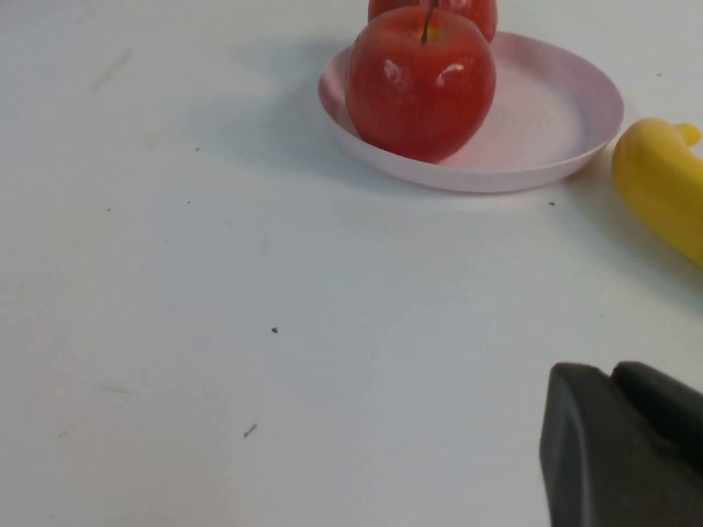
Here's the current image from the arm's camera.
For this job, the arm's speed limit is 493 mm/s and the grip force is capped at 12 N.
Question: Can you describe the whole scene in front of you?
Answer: A white, slightly marked tabletop fills most of the view. Near the top, a pale pink plate holds a shiny red apple with another red fruit behind it, and a yellow banana lies to the right of the plate. Dark gripper fingers show in the bottom right corner.

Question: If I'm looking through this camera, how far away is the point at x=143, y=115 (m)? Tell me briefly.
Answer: The depth is 0.423 m.

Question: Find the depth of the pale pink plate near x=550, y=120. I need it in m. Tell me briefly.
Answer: Close to 0.414 m.

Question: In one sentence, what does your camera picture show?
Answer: It shows red apples on a pale pink plate and a yellow banana on a white table, with part of a dark gripper at the lower right.

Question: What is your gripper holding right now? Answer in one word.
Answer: Nothing

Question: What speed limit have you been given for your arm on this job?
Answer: My arm's speed limit is 493 mm/s.

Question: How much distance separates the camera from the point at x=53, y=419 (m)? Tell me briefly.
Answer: 0.253 m.

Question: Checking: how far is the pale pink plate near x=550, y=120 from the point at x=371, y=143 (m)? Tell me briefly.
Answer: That's roughly 0.124 m.

